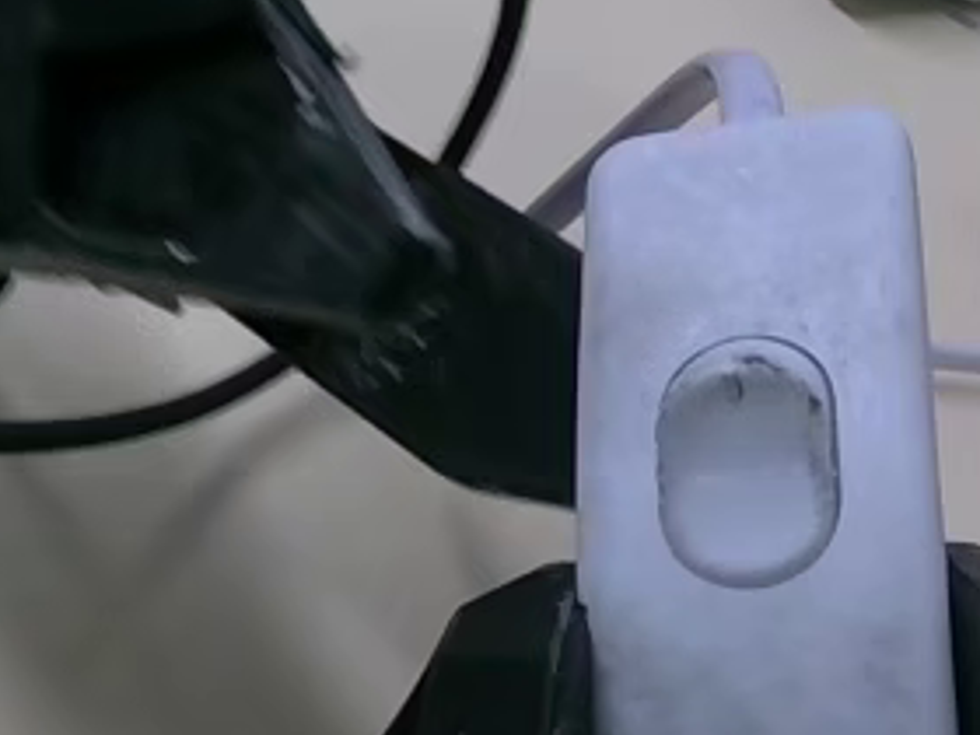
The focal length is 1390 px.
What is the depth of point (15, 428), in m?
0.24
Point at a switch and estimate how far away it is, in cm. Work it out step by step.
Location: (761, 554)
Opposite edges: (747, 341), (747, 586)
Size in pixels = 586 - 341 = 245 px
True size ~ 1.7 cm
Distance = focal length * true size / size in pixels = 1390 * 1.7 / 245 = 9.6 cm
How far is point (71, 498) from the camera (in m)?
0.24
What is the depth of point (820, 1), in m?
0.38
